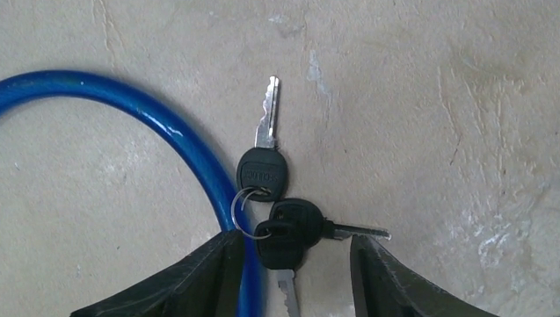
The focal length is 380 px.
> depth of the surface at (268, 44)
Approx. 16.5 centimetres
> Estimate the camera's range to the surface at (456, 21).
Approx. 15.0 centimetres
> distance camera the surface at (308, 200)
Approx. 16.9 centimetres
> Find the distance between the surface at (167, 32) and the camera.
Approx. 17.3 centimetres
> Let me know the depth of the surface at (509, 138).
Approx. 15.0 centimetres
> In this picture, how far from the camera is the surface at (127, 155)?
Approx. 18.3 centimetres
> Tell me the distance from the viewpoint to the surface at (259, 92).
Approx. 16.8 centimetres
